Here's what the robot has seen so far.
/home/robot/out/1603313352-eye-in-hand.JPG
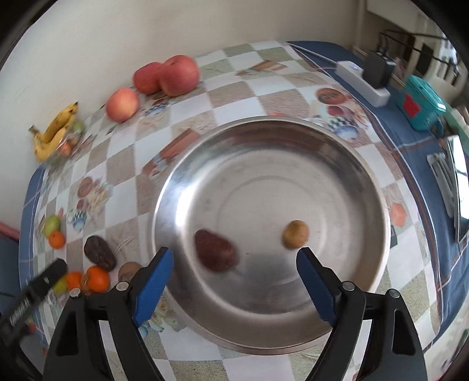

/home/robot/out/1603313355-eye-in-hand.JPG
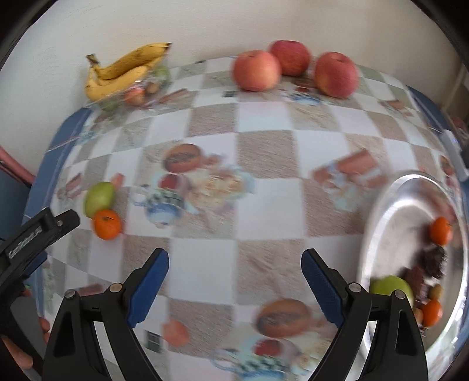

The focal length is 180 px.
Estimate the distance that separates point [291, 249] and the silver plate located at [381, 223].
roughly 0.103 meters

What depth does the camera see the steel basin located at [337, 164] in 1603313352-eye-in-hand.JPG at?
roughly 0.165 meters

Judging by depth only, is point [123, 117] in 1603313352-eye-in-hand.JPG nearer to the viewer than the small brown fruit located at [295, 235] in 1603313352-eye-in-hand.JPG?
no

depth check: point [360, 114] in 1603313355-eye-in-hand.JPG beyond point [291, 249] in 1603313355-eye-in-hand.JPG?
yes

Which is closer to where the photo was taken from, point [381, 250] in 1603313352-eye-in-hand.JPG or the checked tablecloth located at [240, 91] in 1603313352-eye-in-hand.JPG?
point [381, 250] in 1603313352-eye-in-hand.JPG

